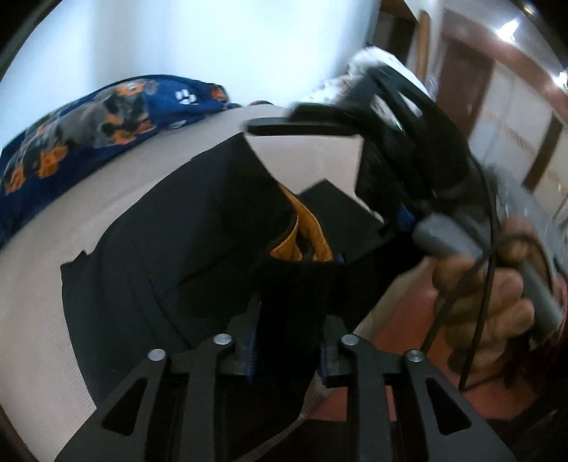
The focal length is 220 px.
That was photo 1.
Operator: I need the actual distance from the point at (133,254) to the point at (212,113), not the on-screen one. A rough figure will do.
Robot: around 48 cm
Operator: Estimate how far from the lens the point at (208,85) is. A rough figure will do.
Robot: around 50 cm
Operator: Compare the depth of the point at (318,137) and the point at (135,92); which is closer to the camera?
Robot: the point at (135,92)
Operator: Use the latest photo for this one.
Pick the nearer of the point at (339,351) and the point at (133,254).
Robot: the point at (339,351)
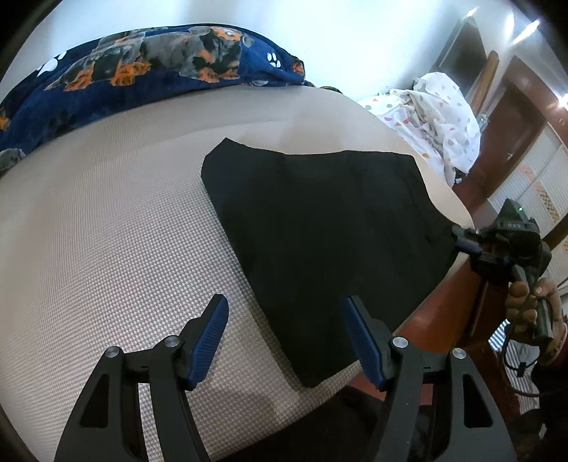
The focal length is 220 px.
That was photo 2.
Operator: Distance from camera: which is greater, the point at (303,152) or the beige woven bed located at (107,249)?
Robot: the point at (303,152)
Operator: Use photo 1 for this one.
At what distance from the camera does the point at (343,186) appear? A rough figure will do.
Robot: around 34 cm
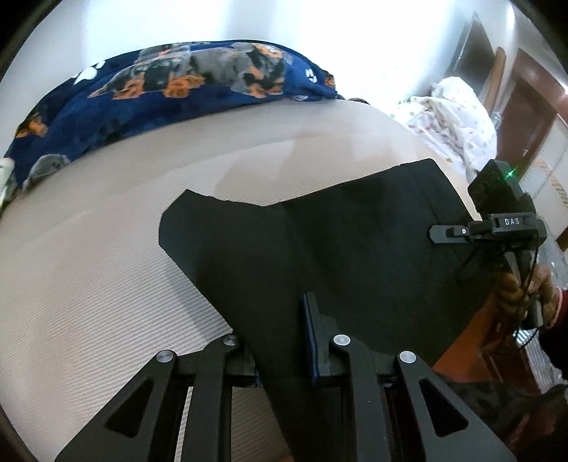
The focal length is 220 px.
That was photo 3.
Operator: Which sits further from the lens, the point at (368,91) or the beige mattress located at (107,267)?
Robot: the point at (368,91)
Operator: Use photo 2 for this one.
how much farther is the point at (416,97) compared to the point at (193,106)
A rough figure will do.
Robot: around 39 cm
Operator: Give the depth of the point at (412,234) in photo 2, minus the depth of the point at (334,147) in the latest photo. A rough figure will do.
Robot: -14 cm
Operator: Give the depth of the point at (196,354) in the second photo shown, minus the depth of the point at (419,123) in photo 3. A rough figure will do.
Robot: -68 cm
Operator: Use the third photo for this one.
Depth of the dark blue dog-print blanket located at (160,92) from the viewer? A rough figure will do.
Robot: around 28 cm
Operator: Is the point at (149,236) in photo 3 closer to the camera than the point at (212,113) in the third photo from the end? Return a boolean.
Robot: true
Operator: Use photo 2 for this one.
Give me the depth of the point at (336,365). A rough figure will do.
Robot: around 14 cm
